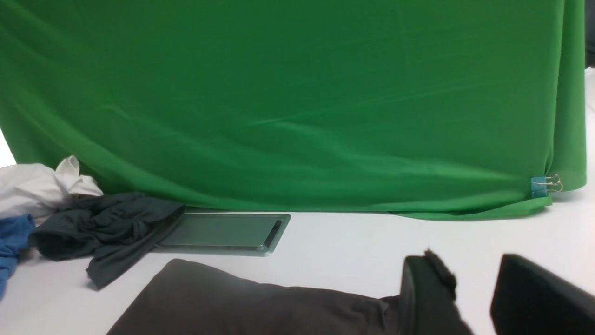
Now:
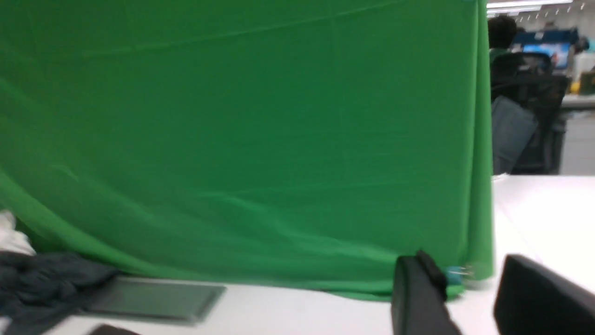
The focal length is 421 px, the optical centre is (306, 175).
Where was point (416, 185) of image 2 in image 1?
[493, 89]
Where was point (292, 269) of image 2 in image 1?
[356, 193]
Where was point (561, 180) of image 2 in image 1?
out of view
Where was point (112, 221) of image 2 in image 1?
[171, 158]
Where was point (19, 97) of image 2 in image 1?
[60, 40]
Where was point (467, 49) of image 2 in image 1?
out of view
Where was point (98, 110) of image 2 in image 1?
[138, 43]
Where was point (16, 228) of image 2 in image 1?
[80, 171]
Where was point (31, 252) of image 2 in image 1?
[99, 193]
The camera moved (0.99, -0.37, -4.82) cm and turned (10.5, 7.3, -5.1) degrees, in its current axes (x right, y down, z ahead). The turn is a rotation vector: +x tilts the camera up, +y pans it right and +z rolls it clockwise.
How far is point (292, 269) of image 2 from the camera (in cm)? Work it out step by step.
Match in image 1: (356, 193)
Lens distortion: small
Corrected for the turn = (356, 193) rotated by (-10.5, -7.3, 5.1) degrees = (297, 274)
Parallax in x = 297 - 292 = 5 px, too small to triangulate
Estimated depth ~ 73.6 cm
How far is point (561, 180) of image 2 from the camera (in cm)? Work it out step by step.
Match in image 1: out of view, so can't triangulate
Estimated depth ~ 121.2 cm
